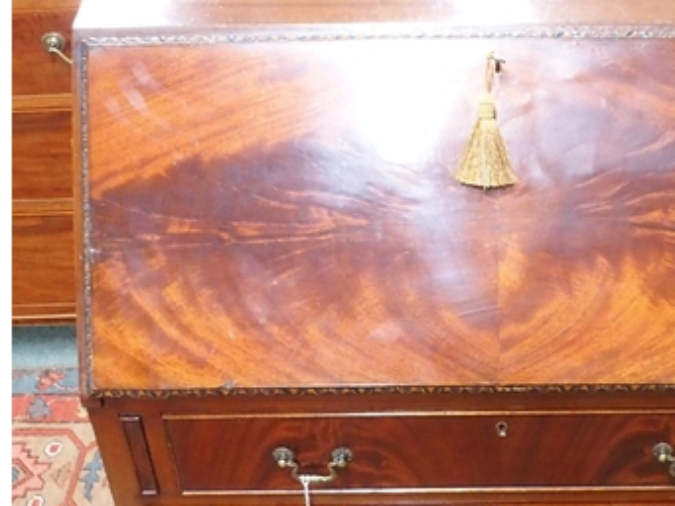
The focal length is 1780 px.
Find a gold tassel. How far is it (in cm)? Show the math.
Position in the image: (486, 143)
Endpoints: (484, 186), (492, 54)
Span in the image = sqrt((492 - 484)^2 + (186 - 54)^2) = 132 px
Real span: about 13.7 cm
Depth = focal length * real span / span in the image = 1780 * 13.7 / 132 = 184.7 cm
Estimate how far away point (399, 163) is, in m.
1.873
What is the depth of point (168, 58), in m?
1.896
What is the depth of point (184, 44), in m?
1.897
